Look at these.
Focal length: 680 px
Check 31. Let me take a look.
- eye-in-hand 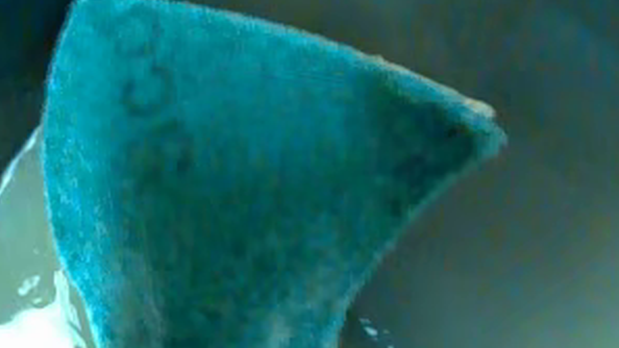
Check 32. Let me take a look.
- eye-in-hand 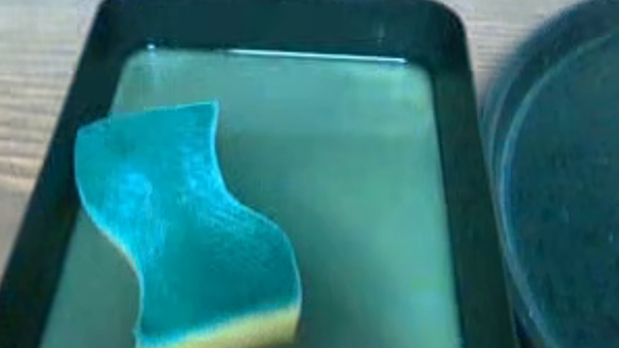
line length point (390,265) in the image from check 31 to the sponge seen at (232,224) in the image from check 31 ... 50 millimetres
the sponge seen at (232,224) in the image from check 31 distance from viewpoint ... 91 millimetres
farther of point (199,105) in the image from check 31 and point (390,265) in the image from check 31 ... point (390,265) in the image from check 31
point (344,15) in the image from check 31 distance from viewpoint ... 128 millimetres
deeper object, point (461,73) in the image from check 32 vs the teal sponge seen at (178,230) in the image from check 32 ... point (461,73) in the image from check 32
